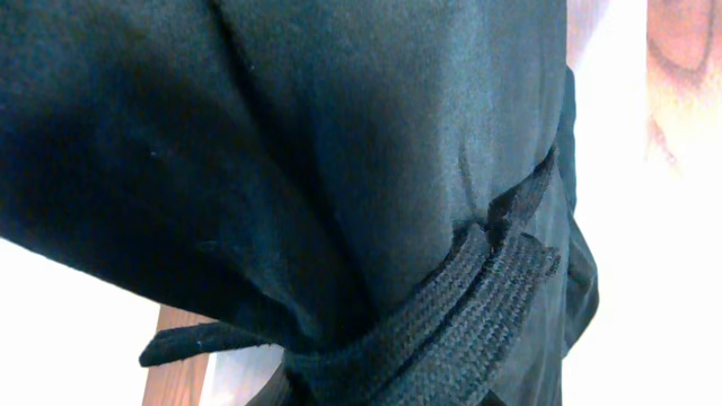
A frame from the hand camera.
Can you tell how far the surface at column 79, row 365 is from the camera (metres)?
That's 0.378m.
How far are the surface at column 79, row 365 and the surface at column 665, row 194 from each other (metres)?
Best guess: 0.597m.
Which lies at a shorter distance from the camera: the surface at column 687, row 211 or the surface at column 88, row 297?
I'd say the surface at column 687, row 211.
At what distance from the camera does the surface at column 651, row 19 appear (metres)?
The surface at column 651, row 19 sits about 0.354m away.
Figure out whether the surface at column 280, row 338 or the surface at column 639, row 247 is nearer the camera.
That's the surface at column 280, row 338.
